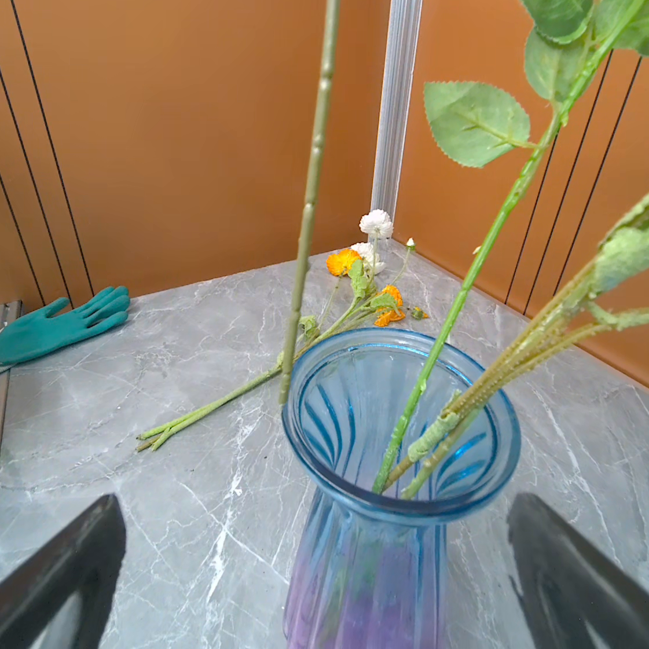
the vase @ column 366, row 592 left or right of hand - right
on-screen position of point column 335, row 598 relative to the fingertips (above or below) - below
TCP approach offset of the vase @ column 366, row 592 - 4.3cm
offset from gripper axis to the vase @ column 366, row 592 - right 2.2cm and down 11.2cm
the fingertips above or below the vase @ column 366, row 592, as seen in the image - above
